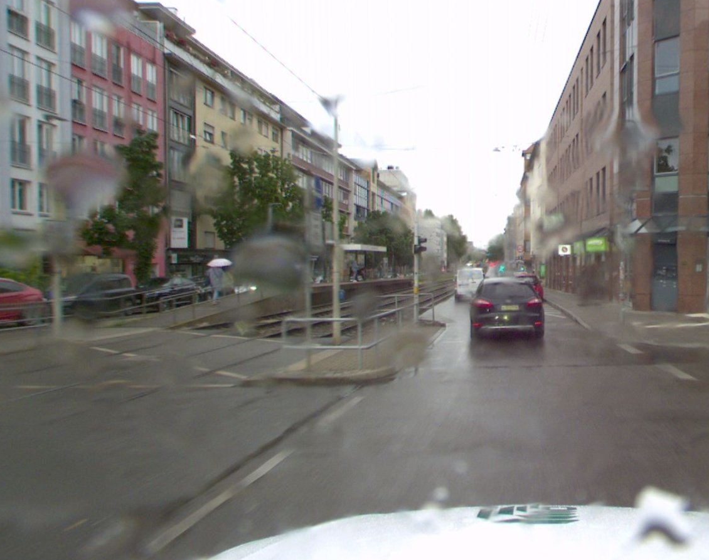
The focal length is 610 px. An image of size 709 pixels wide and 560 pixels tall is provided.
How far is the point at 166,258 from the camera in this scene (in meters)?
45.3

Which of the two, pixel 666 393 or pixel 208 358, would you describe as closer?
pixel 666 393

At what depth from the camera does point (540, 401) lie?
7079mm

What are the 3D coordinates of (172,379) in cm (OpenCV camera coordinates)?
(-261, 153, 1062)

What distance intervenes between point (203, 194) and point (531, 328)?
4042 cm

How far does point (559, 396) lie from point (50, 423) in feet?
18.6

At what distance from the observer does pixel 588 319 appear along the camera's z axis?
17440mm

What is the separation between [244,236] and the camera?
158ft

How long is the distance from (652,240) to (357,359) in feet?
41.6

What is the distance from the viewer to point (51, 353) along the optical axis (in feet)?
47.3

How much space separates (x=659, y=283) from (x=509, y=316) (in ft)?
28.6

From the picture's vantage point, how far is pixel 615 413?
621 cm

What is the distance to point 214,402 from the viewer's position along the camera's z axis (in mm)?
8441

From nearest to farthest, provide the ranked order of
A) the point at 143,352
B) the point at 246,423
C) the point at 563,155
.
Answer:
the point at 246,423 → the point at 143,352 → the point at 563,155

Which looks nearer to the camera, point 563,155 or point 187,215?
point 563,155

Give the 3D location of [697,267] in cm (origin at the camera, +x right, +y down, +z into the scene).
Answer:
(1100, -39, 1750)

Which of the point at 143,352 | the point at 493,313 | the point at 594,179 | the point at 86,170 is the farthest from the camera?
the point at 86,170

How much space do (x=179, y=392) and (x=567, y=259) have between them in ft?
115

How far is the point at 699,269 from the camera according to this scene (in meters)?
17.5

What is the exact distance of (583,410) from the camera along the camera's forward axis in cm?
641

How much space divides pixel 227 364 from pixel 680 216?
14.4 m

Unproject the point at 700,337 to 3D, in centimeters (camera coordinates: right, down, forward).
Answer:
(762, 126, 1202)

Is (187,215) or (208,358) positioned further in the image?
(187,215)
